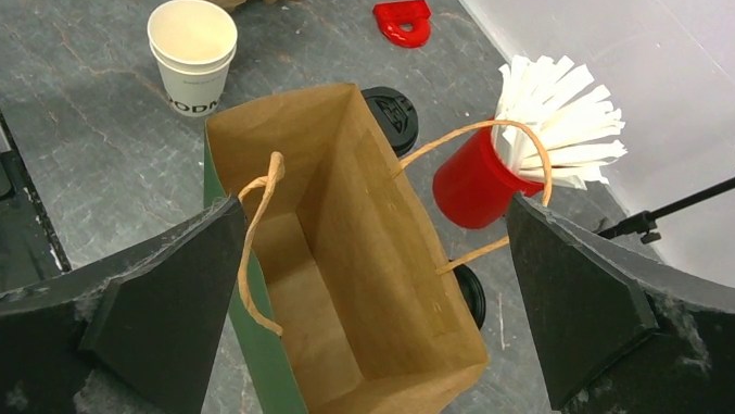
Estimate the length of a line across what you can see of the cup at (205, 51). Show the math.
Actual size ~ 8.3 cm
Edge pixels: (159, 68), (236, 41)
Size in pixels = sqrt((236 - 159)**2 + (68 - 41)**2) = 82 px
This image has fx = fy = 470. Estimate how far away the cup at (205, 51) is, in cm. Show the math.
Distance from the camera = focal length * actual size / size in pixels = 470 * 8.3 / 82 = 47.6 cm
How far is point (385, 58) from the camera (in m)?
0.737
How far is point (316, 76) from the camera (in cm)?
67.5
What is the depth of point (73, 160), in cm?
51.6
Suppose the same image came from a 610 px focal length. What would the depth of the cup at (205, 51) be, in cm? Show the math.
Distance from the camera = focal length * actual size / size in pixels = 610 * 8.3 / 82 = 61.7 cm
